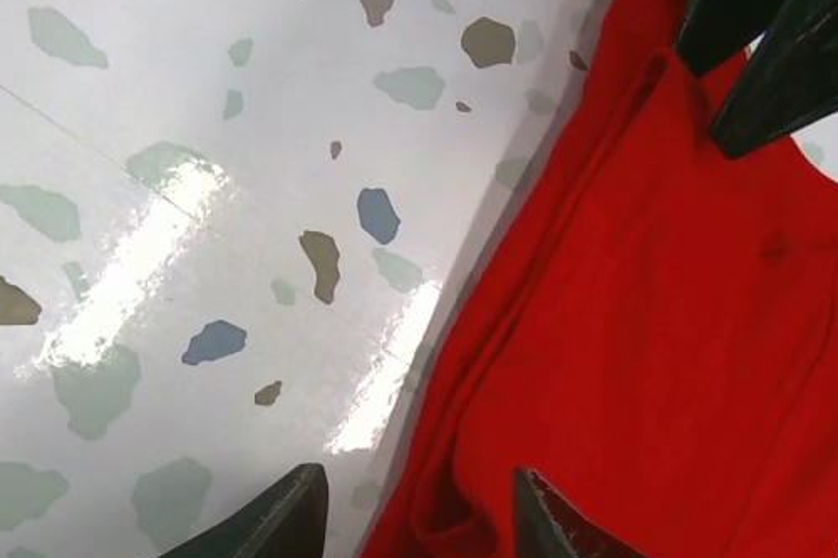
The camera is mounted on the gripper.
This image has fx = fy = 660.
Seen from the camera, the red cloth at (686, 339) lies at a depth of 211 mm.
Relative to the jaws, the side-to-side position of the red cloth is 84 mm to the right.
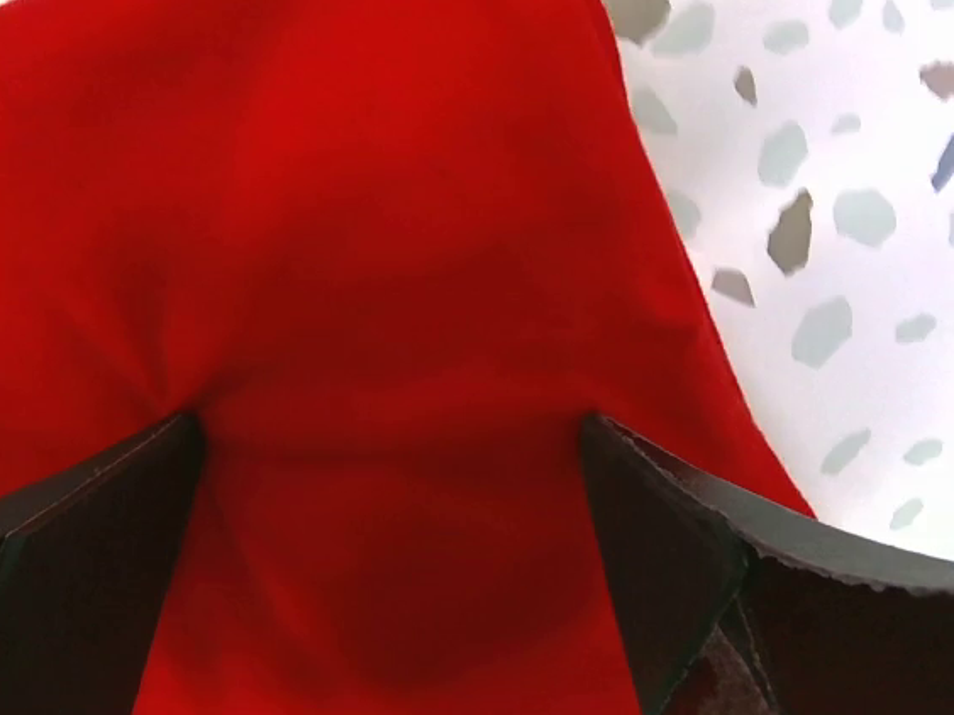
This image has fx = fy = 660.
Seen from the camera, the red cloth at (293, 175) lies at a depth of 137 mm.
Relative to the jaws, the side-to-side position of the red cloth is 18 mm to the left.
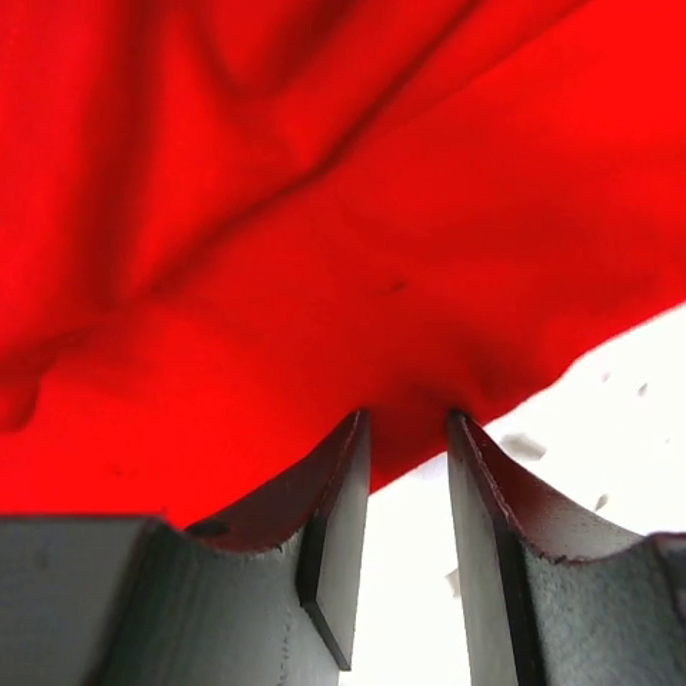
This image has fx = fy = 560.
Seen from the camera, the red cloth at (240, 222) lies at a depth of 124 mm.
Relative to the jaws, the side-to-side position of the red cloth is 37 mm to the left.
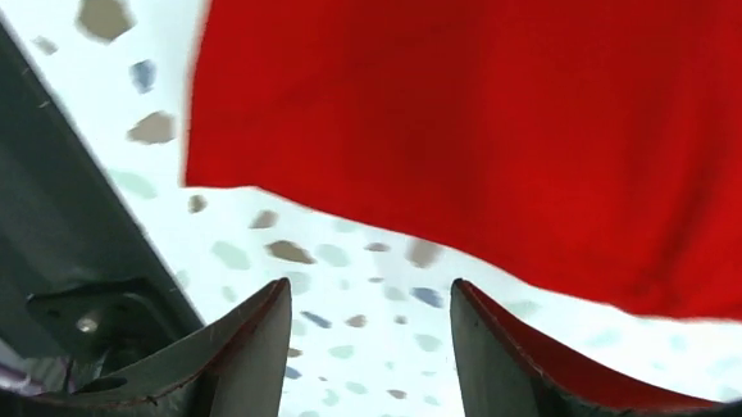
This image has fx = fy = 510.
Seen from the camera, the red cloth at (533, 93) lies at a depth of 162 mm.
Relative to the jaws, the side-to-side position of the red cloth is 53 mm to the right.
